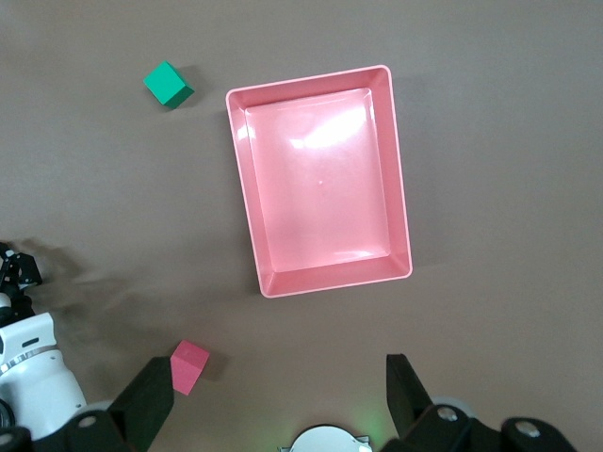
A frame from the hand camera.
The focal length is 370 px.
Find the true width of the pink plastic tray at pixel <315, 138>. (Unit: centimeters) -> 24.3 centimeters wide.
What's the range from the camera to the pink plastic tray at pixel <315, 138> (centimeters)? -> Maybe 62.8 centimeters.
